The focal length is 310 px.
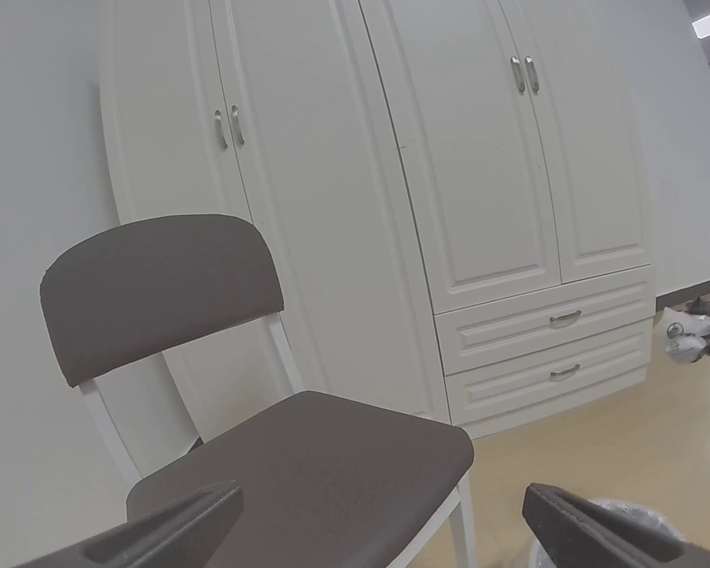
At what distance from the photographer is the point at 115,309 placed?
0.390 m

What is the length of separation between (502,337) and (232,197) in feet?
2.689

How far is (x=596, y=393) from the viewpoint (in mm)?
842

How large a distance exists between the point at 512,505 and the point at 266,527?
0.653m

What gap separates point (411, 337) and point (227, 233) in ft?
1.739

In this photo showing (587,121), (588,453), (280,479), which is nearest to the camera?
(280,479)

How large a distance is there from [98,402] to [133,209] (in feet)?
2.026

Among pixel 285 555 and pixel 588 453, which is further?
pixel 588 453

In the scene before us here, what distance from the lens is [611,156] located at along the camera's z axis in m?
0.740

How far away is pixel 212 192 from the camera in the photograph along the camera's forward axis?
2.559ft

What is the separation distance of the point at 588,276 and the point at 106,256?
3.693ft

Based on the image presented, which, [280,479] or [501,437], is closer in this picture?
[280,479]

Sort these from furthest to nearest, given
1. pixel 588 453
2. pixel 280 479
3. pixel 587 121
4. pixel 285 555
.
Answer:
1. pixel 587 121
2. pixel 588 453
3. pixel 280 479
4. pixel 285 555

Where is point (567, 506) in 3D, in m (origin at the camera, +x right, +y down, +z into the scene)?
(0.056, 0.056, 0.057)

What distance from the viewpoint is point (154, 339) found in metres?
0.418

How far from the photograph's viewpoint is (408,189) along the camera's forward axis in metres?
0.775

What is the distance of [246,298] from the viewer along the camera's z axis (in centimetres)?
53.3

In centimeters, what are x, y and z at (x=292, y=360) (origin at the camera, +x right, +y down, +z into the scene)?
(-12.4, 14.7, 59.8)

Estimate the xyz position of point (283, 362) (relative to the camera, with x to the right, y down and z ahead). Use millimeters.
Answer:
(-139, 148, 583)

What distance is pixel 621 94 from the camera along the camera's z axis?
0.707 metres

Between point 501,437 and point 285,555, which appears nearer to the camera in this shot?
point 285,555

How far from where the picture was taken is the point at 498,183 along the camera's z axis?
2.519 ft

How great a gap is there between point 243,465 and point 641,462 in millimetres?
944
